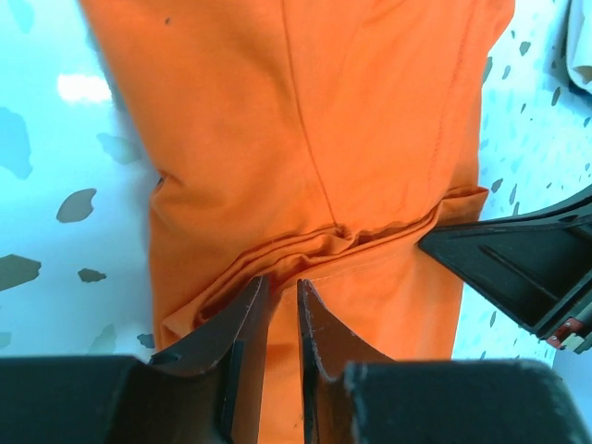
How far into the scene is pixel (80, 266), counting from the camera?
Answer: About 124 millimeters.
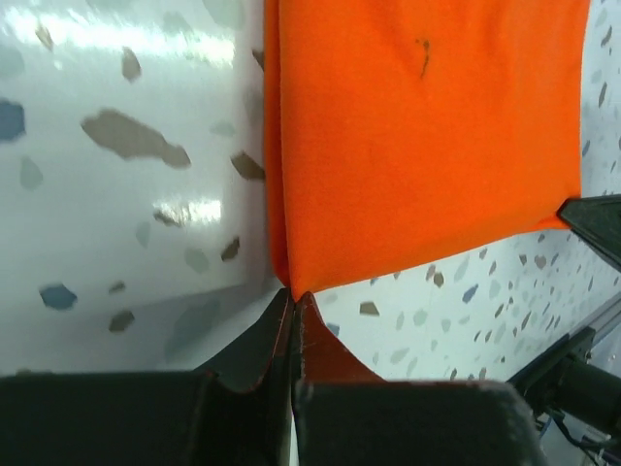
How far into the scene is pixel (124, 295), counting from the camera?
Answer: About 123 millimeters.
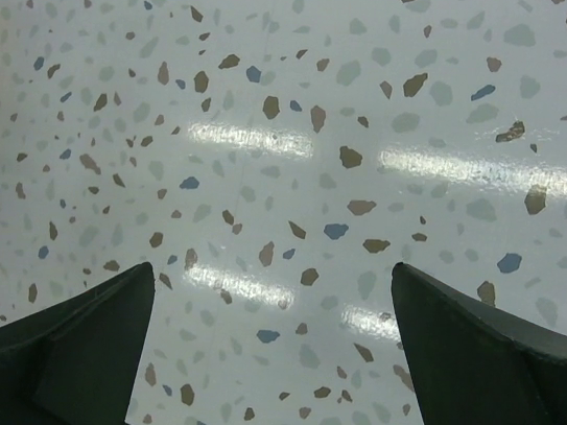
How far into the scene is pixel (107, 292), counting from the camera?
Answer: About 109 millimeters.
